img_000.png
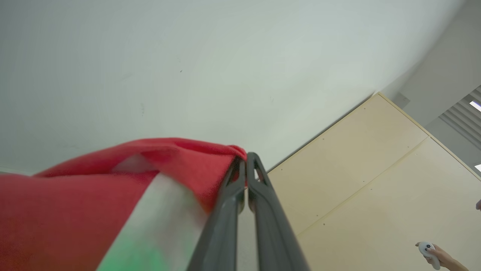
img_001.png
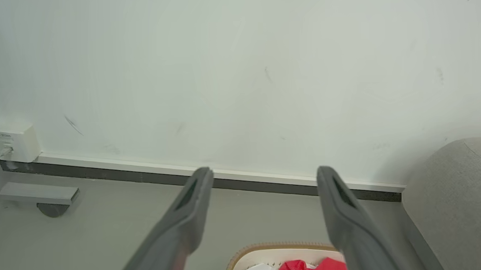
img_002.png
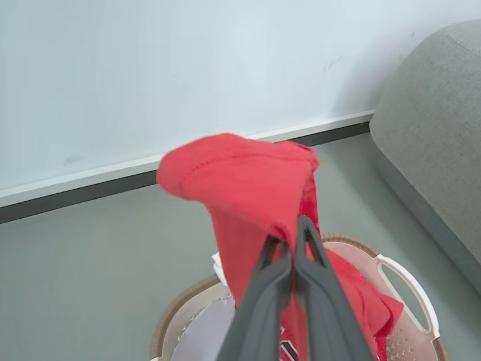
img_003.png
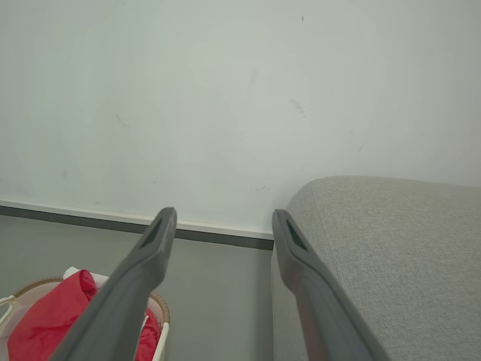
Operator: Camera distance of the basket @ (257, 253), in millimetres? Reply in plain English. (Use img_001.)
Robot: Roughly 460 mm from the viewpoint.
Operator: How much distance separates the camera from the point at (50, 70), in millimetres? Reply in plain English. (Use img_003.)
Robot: About 565 mm from the camera.
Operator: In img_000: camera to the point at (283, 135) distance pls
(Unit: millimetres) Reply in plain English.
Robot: Maybe 1300 mm.
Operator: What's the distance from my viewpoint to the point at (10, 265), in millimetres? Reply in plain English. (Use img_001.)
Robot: It's roughly 530 mm from the lens.
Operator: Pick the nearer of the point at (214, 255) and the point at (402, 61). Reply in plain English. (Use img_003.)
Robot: The point at (402, 61) sits closer.
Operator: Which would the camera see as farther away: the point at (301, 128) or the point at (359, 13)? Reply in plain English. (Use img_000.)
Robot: The point at (301, 128) is further away.
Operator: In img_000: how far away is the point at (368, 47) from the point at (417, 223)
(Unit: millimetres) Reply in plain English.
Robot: It comes to 1293 mm.
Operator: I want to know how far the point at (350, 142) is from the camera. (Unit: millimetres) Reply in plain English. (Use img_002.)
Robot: That's 723 mm.
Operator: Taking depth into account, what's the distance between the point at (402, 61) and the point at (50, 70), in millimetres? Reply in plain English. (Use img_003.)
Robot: About 782 mm, straight-line.
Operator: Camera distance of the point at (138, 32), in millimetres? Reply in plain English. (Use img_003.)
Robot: I'd estimate 519 mm.
